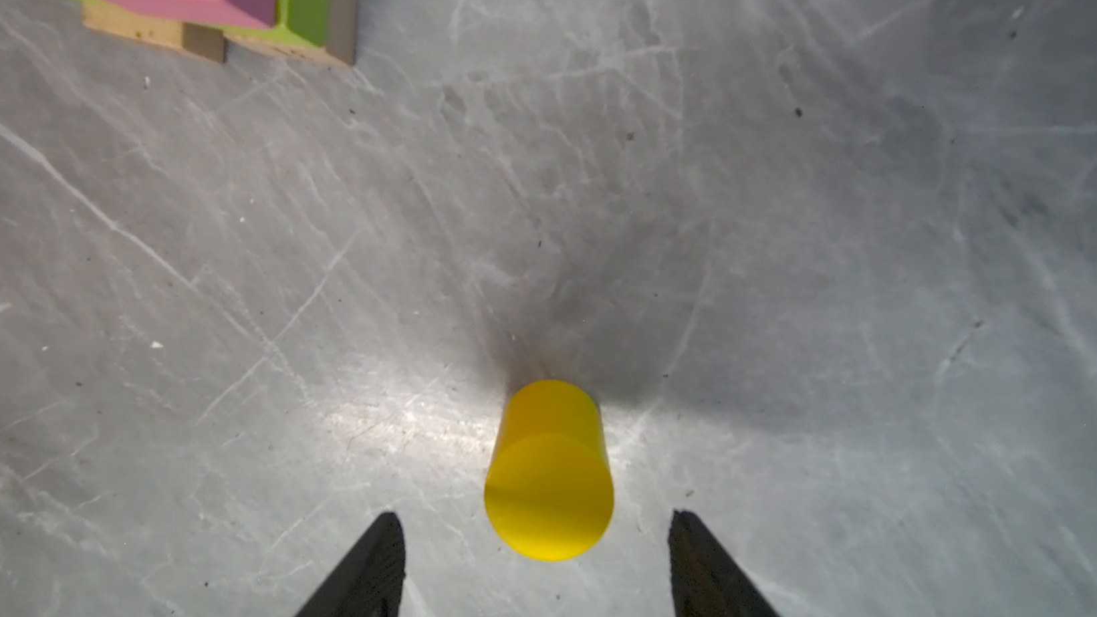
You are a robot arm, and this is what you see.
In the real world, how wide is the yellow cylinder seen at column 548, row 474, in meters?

I'd say 0.028 meters.

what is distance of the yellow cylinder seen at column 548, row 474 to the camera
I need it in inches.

4.0 inches, roughly.

